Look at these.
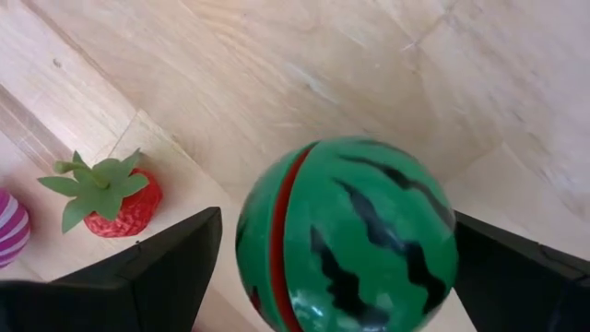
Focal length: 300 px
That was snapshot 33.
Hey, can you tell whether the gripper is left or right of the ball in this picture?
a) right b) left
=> a)
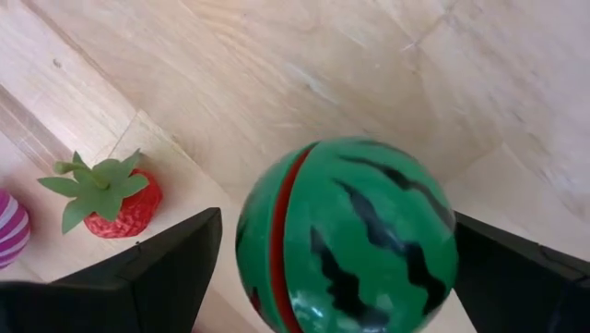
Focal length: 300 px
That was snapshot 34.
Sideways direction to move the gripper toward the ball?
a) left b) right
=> a)
